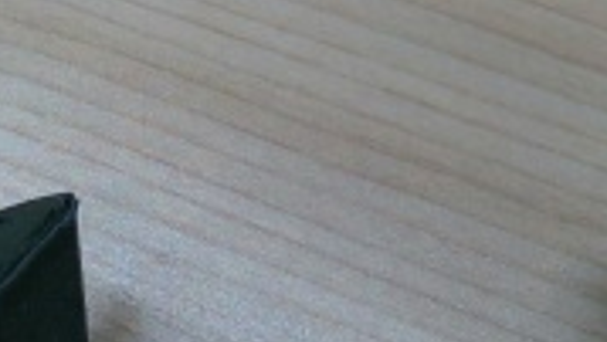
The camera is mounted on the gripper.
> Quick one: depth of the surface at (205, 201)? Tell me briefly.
About 12 centimetres from the camera.
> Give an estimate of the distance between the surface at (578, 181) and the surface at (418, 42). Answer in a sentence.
It's about 4 centimetres.
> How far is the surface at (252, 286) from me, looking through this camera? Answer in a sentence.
It's about 11 centimetres away.
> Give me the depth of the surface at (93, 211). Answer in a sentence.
Its depth is about 12 centimetres.
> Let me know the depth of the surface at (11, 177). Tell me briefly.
12 centimetres from the camera.
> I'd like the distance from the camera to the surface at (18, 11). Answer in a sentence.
It's 14 centimetres away.
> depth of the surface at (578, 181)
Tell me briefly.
Close to 12 centimetres.
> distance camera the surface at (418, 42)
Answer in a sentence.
The camera is 13 centimetres from the surface at (418, 42).
